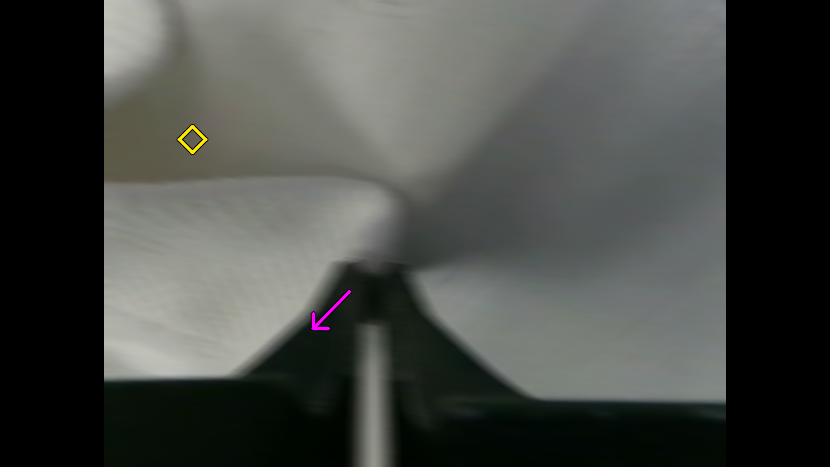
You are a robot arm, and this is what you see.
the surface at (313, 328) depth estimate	4 inches
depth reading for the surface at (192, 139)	6 inches
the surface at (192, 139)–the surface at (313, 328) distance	3 inches
